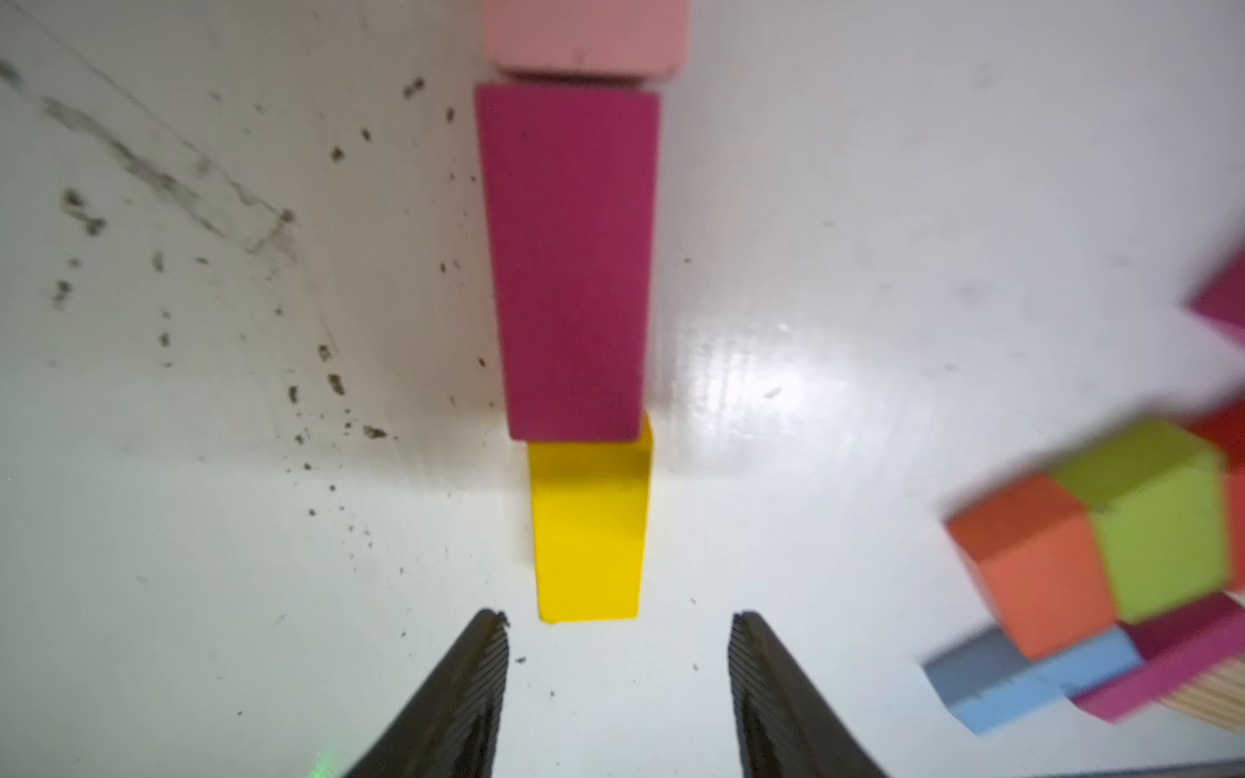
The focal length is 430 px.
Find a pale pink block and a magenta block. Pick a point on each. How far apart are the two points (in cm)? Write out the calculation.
Pale pink block: pixel (583, 34), depth ≈ 6.1 cm
Magenta block: pixel (570, 264), depth ≈ 7.7 cm
Difference across the image ≈ 2.7 cm
Depth difference = 7.7 − 6.1 = 1.6 cm
Total distance = √(difference across the image² + depth difference²) = √(2.7² + 1.6²) = 3.1 cm
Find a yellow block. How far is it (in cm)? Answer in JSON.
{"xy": [587, 532], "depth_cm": 10.6}
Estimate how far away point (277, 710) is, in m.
0.157
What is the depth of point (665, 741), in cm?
18.2
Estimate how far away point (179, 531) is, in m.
0.117
